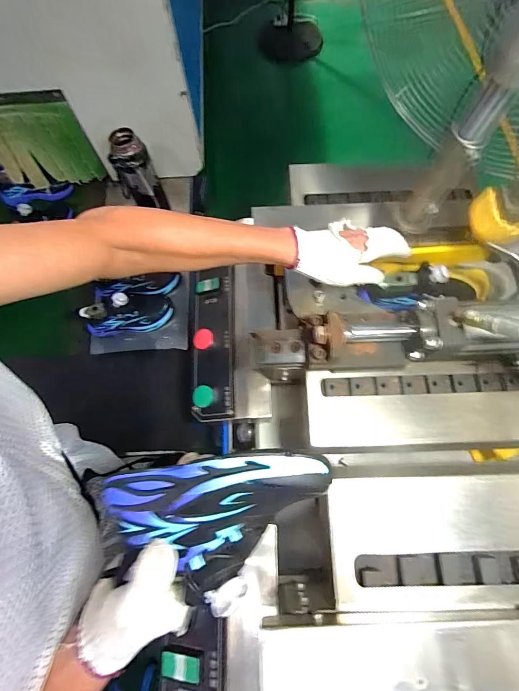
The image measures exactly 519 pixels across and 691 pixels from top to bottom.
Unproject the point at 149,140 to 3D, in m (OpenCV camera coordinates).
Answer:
(-0.280, -0.524, 0.858)

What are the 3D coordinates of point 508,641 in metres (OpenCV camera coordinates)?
(0.224, 0.267, 0.306)

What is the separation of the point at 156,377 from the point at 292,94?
207.1cm

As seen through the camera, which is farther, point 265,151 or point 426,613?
point 265,151

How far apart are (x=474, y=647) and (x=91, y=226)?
542 mm

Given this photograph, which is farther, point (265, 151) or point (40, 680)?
point (265, 151)

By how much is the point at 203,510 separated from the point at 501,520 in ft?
1.049

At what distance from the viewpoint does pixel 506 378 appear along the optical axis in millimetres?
525

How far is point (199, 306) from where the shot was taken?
695 millimetres

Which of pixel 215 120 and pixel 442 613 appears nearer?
pixel 442 613

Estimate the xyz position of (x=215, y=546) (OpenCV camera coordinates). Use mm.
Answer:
(-34, 158, 267)

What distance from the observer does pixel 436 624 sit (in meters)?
0.317

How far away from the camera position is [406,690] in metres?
0.295

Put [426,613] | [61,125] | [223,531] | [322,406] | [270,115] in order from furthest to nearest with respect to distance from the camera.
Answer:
[270,115] → [61,125] → [322,406] → [426,613] → [223,531]

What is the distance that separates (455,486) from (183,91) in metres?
0.901

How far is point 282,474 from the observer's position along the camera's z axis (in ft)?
0.838

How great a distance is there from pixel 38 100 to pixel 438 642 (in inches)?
45.57

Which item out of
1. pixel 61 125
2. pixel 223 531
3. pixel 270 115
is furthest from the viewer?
pixel 270 115

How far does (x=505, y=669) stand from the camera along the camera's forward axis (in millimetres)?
298

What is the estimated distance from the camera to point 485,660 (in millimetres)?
301

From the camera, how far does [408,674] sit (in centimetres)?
30.0

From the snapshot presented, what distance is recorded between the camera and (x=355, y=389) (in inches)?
20.86

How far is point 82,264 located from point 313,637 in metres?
0.413
